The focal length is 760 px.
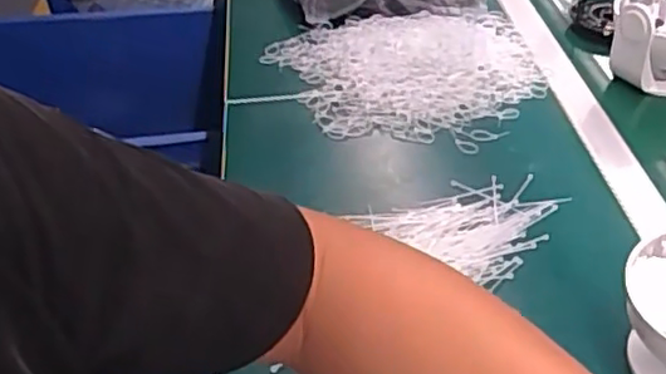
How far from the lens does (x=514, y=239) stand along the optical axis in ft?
2.011

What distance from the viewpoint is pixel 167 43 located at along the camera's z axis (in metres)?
1.403

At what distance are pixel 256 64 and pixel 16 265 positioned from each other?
0.643m

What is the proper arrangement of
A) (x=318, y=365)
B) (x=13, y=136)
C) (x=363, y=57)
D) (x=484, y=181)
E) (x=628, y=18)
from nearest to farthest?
1. (x=13, y=136)
2. (x=318, y=365)
3. (x=484, y=181)
4. (x=628, y=18)
5. (x=363, y=57)

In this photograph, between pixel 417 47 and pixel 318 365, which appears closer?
pixel 318 365

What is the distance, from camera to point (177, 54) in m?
1.394

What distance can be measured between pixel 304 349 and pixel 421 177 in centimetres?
34.3

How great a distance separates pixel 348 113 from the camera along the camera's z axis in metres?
0.778

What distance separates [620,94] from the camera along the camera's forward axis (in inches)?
31.90

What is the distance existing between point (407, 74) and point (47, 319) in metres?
0.604

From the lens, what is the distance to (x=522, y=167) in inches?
27.09

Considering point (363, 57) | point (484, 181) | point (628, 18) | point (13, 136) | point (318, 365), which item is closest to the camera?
point (13, 136)

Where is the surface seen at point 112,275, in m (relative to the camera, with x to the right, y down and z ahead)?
(-0.078, 0.032, 0.283)

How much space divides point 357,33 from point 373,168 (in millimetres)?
237

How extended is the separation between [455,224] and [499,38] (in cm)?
33.0

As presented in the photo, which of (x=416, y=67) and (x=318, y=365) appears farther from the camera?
(x=416, y=67)

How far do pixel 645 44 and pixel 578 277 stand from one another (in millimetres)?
316

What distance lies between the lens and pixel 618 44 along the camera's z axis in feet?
2.596

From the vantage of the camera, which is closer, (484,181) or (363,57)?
(484,181)

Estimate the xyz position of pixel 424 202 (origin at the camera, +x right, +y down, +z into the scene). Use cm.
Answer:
(8.2, 1.4, 66.9)

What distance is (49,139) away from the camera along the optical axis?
279 millimetres

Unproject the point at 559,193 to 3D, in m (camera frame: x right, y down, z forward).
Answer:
(0.205, 0.006, 0.664)

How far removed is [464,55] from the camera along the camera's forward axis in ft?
2.726
